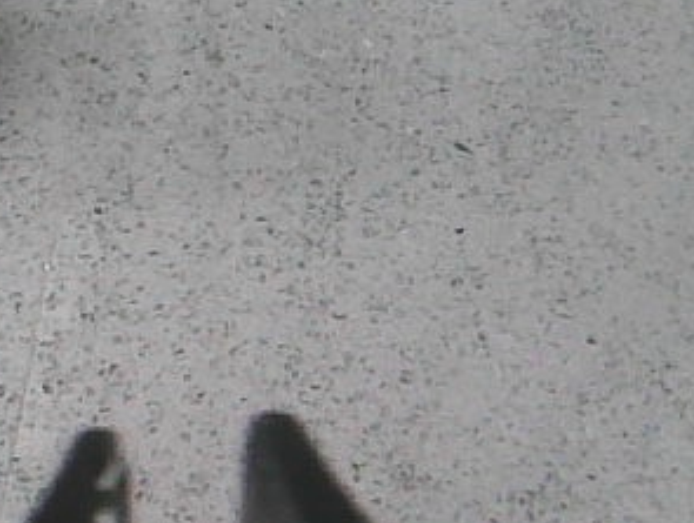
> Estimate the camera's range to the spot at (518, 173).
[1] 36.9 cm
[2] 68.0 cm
1
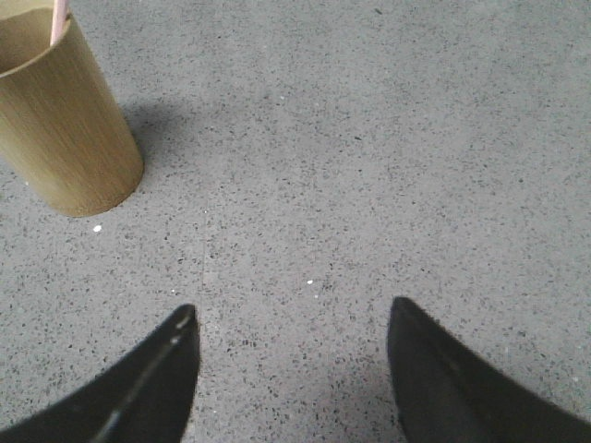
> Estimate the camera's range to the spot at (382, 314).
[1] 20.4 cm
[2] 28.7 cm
2
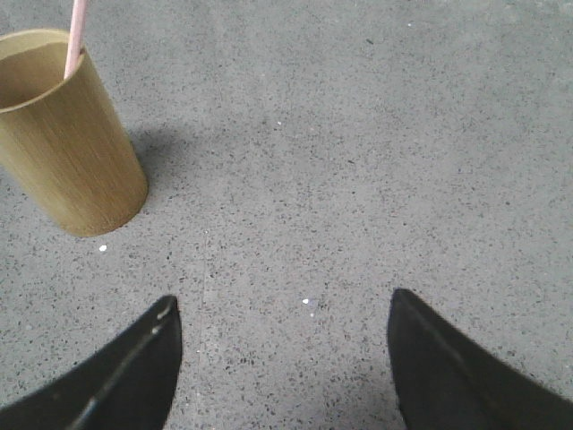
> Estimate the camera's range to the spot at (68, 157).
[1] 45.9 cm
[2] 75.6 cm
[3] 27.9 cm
3
